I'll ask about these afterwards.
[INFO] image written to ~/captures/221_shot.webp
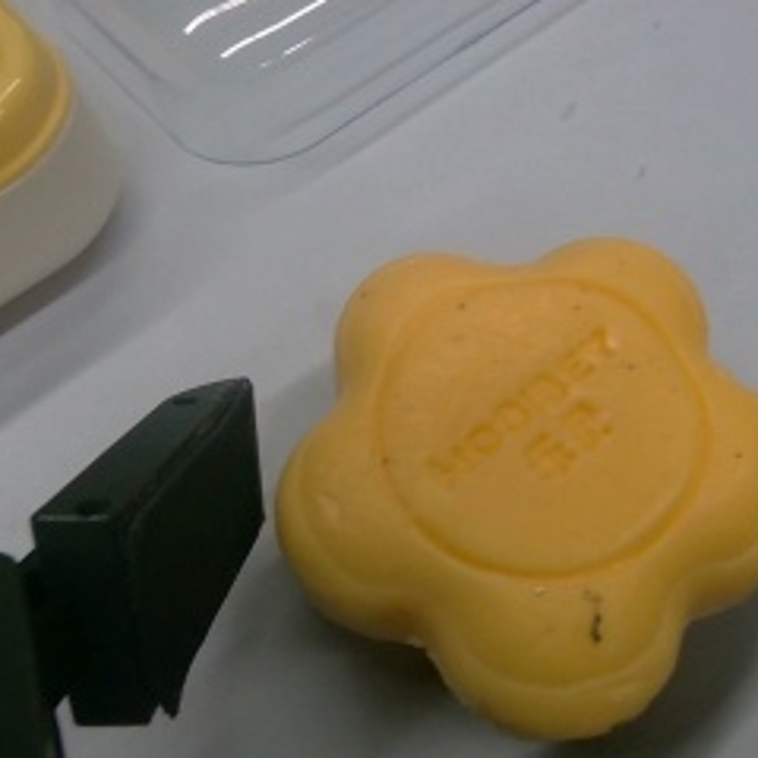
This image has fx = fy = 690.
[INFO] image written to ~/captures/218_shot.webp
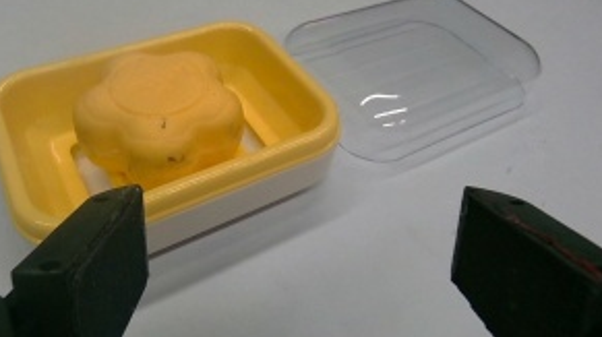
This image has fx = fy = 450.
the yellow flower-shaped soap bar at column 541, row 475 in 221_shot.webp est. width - 5.8 cm
